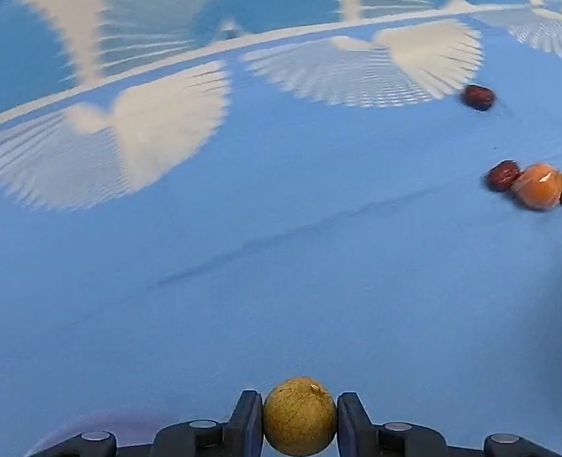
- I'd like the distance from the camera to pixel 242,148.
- 45.5 cm
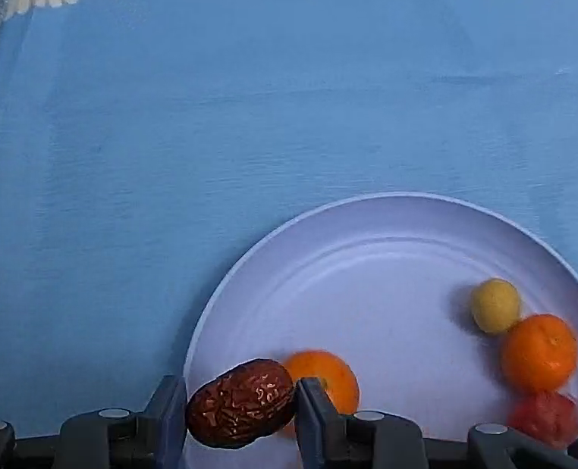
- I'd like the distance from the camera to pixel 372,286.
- 26.9 cm
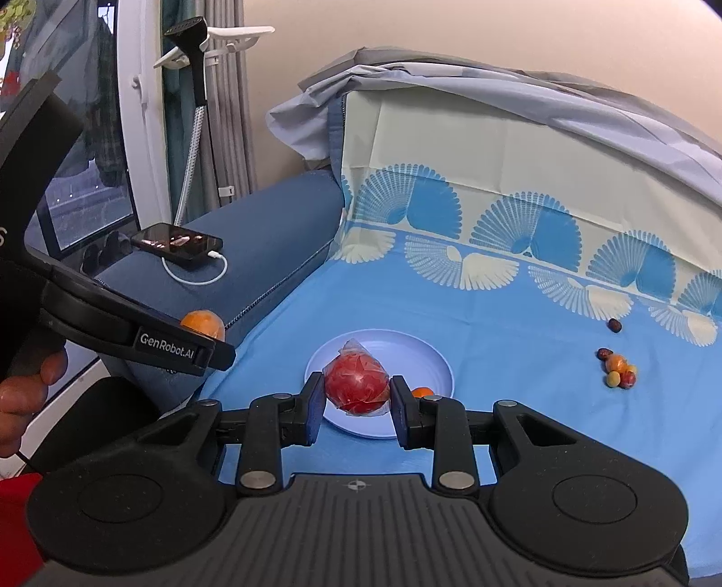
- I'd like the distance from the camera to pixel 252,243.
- 56.0 cm
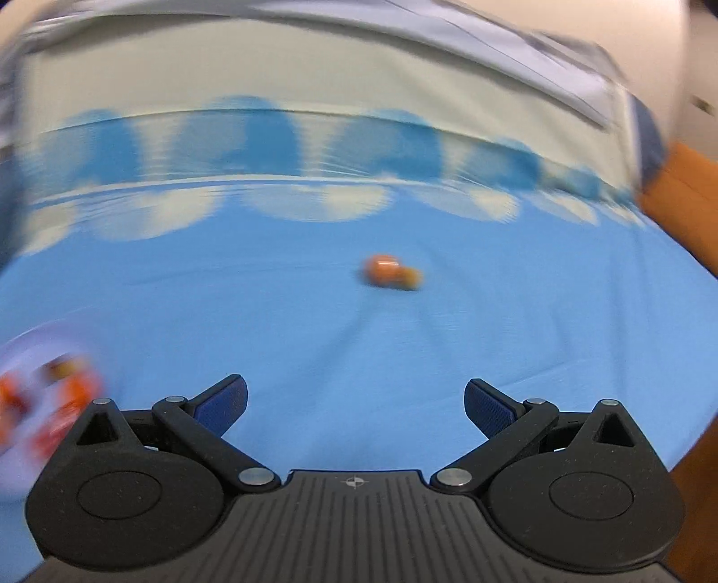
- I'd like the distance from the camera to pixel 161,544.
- 3.4 cm
